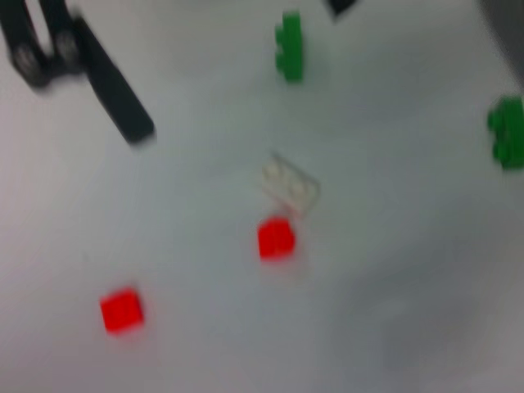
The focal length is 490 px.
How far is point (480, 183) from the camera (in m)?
0.254
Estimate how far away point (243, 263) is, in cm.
25.2
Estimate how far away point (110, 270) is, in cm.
25.7
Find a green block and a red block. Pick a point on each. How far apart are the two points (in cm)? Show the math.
Green block: at (290, 56), depth ~ 27.1 cm
Red block: at (120, 307), depth ~ 24.7 cm
Difference in the image plane ~ 15.6 cm
Depth difference = 27.1 - 24.7 = 2.4 cm
Straight-line distance = sqrt(difference in the image plane**2 + depth difference**2) = sqrt(15.6**2 + 2.4**2) = 15.8 cm
